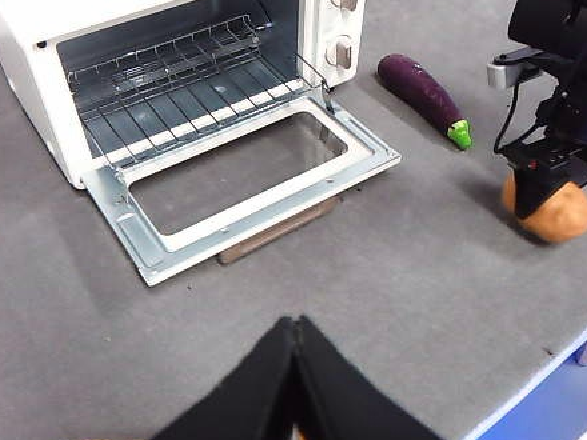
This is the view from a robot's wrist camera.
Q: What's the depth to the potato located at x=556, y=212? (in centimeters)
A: 59.0
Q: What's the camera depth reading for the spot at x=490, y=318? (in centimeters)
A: 56.2
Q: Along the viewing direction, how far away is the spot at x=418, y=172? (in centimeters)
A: 67.8
